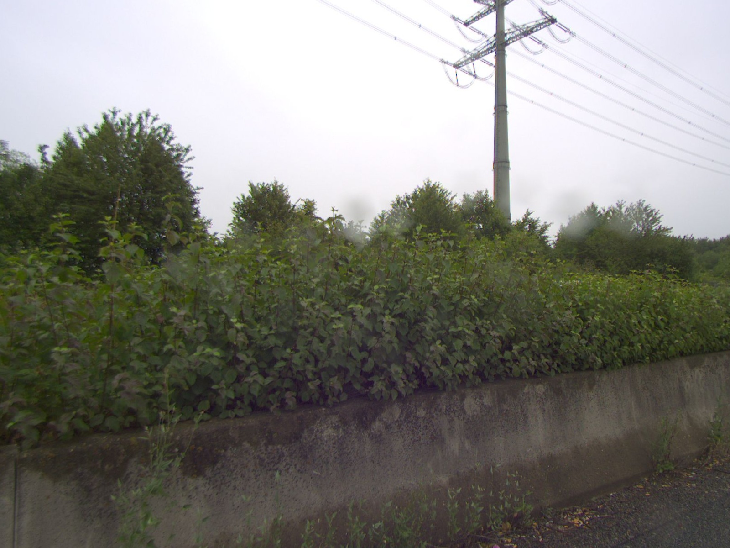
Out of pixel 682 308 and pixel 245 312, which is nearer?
pixel 245 312

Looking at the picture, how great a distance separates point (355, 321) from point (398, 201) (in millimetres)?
36367

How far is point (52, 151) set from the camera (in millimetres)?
28747

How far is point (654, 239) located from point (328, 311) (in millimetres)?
45271

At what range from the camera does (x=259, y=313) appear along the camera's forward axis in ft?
8.20

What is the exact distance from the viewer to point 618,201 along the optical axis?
4076cm

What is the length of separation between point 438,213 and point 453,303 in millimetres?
27381

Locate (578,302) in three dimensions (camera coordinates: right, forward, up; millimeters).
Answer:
(1811, 3770, -231)

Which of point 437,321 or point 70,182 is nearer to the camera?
point 437,321

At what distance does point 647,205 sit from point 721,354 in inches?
1671

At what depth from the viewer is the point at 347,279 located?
2901 millimetres

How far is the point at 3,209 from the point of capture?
22.9 m

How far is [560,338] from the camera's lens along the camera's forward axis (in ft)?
10.1

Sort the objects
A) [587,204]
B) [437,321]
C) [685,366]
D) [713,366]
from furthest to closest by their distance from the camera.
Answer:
1. [587,204]
2. [713,366]
3. [685,366]
4. [437,321]

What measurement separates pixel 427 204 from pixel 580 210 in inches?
1021

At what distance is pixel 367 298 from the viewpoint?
2.62 meters

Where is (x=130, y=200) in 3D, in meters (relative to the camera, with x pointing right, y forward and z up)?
(-12.70, 24.63, 3.80)

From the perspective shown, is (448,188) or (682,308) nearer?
(682,308)

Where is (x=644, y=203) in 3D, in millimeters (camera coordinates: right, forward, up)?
(25580, 40633, 6166)

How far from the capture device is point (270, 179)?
32.9 meters

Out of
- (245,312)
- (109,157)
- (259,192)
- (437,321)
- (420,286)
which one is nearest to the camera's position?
(245,312)

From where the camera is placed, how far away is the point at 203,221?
27.9 m

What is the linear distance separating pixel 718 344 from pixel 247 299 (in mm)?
4718
